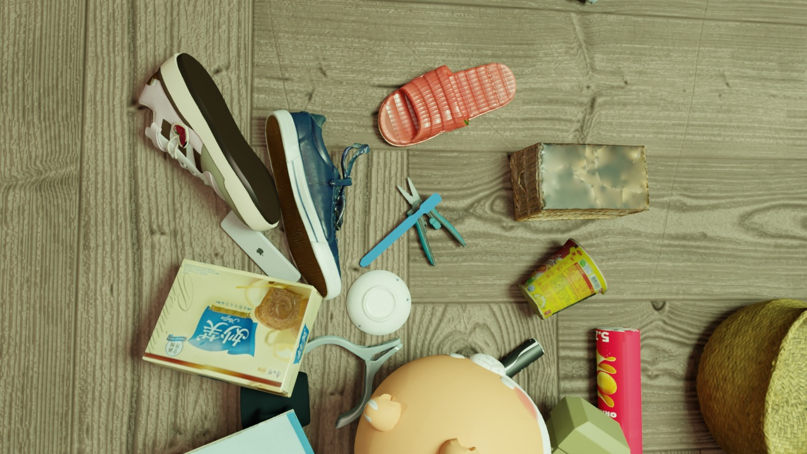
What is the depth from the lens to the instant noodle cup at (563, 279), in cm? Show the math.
Opposite edges: (530, 305), (593, 261)
Actual size across the view ≈ 12.3 cm
Size in the image = √((593 - 530)² + (305 - 261)²) = 77 px
Focal length ≈ 580 px
Depth = focal length × actual size / size in the image = 580 × 12.3 / 77 = 92.6 cm
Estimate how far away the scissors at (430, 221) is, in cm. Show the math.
Opposite edges: (407, 176), (434, 265)
Actual size across the view ≈ 15.0 cm
Size in the image = √((434 - 407)² + (265 - 176)²) = 93 px
Depth = focal length × actual size / size in the image = 580 × 15.0 / 93 = 93.5 cm
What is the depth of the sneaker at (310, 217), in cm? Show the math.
Opposite edges: (275, 111), (329, 299)
Actual size across the view ≈ 29.9 cm
Size in the image = √((329 - 275)² + (299 - 111)²) = 196 px
Depth = focal length × actual size / size in the image = 580 × 29.9 / 196 = 88.5 cm
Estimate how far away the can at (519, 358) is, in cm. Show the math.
Opposite edges: (505, 373), (541, 346)
Actual size across the view ≈ 7.3 cm
Size in the image = √((541 - 505)² + (373 - 346)²) = 45 px
Depth = focal length × actual size / size in the image = 580 × 7.3 / 45 = 94.1 cm
